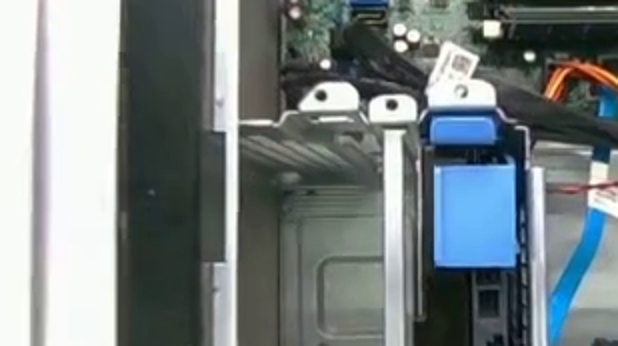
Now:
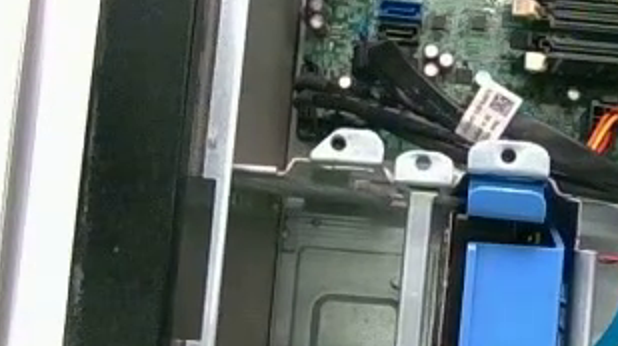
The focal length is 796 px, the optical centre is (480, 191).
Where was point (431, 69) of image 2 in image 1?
[400, 45]
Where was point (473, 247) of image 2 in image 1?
[438, 170]
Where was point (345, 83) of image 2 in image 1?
[325, 64]
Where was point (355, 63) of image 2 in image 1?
[332, 46]
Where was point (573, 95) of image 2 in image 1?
[529, 56]
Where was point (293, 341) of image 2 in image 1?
[302, 302]
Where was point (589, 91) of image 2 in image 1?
[543, 51]
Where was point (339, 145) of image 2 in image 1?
[321, 97]
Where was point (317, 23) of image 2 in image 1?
[295, 14]
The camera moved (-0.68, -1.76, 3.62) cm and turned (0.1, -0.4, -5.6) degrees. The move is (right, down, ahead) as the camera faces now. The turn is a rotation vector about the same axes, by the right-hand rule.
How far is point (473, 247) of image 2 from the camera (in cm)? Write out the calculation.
Match in image 1: (438, 170)
Lens distortion: small
With the camera's turn undone = (438, 170) rotated by (-0.1, 0.4, 5.6) degrees = (446, 168)
Parallax in y = 168 - 247 = -79 px
Pixels from centre = 168 - 191 = -23 px
Depth = (focal length · move down - pixels from centre · move ahead) / parallax = (796 · (-1.76) - (-23) · 3.62) / (-79) = (-1400.96 - (-83.26)) / (-79) = -1317.7 / (-79) = 16.7 cm
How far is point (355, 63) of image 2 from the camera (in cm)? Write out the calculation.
Match in image 1: (332, 46)
Lens distortion: small
With the camera's turn undone = (332, 46) rotated by (-0.1, 0.4, 5.6) degrees = (353, 34)
Parallax in y = 34 - 63 = -29 px
Pixels from centre = 34 - 191 = -157 px
Depth = (focal length · move down - pixels from centre · move ahead) / parallax = (796 · (-1.76) - (-157) · 3.62) / (-29) = (-1400.96 - (-568.34)) / (-29) = -832.62 / (-29) = 28.7 cm
